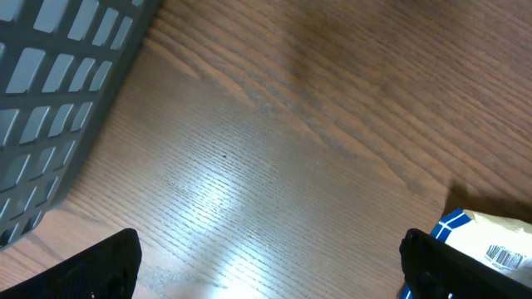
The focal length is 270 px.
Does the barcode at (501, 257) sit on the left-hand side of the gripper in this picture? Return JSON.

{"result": false}

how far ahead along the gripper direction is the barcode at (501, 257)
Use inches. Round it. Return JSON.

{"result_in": 4}

